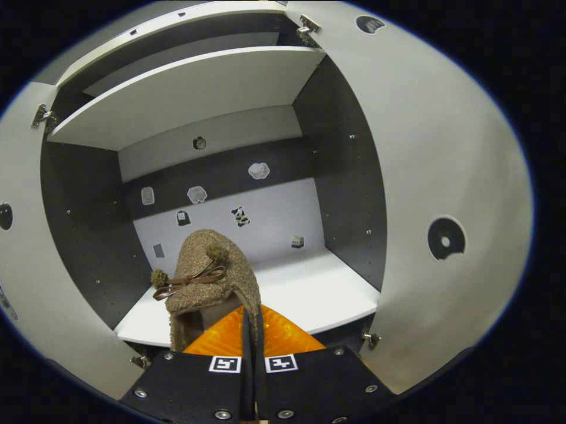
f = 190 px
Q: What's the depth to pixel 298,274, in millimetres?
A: Approximately 423 mm
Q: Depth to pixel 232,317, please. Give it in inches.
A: Approximately 4.3 in
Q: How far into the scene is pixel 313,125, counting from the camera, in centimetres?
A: Approximately 38.6 cm
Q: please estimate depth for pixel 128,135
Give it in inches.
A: Approximately 12.4 in
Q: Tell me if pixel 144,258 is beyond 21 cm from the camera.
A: Yes
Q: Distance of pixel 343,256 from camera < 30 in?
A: Yes
